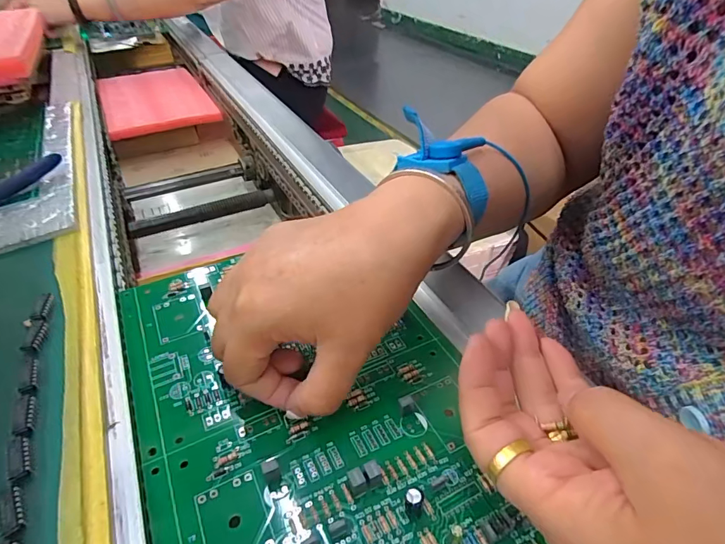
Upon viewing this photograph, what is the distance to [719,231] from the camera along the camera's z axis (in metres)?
0.183

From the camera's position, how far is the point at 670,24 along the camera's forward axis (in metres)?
0.193

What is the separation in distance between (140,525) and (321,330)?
10.8 centimetres

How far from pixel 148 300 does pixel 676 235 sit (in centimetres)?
30.0

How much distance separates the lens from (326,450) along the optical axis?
0.663 feet

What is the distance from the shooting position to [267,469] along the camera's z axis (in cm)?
19.6

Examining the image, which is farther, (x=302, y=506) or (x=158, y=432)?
(x=158, y=432)

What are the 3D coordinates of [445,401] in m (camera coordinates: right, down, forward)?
(0.043, 0.068, 0.223)

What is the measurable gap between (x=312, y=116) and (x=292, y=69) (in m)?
0.128

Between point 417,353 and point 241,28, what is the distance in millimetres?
973

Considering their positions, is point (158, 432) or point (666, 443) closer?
point (666, 443)

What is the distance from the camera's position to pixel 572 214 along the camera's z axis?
14.51 inches

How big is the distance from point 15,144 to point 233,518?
434 millimetres

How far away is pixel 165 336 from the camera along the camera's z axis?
257 mm

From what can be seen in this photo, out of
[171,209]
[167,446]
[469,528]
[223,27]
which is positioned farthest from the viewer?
[223,27]

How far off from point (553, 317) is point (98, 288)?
32.2 cm

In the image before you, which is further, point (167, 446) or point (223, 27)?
point (223, 27)

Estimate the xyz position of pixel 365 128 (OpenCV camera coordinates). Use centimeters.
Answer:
(1.6, -79.9, 239.1)

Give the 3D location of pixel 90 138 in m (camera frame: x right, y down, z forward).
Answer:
(-0.295, -0.144, 0.467)

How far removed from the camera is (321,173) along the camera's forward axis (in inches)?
15.59

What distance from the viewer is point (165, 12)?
2.612ft

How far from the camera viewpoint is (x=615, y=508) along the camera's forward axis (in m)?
0.120

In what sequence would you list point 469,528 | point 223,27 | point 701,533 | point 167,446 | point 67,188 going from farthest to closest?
point 223,27 > point 67,188 > point 167,446 > point 469,528 > point 701,533
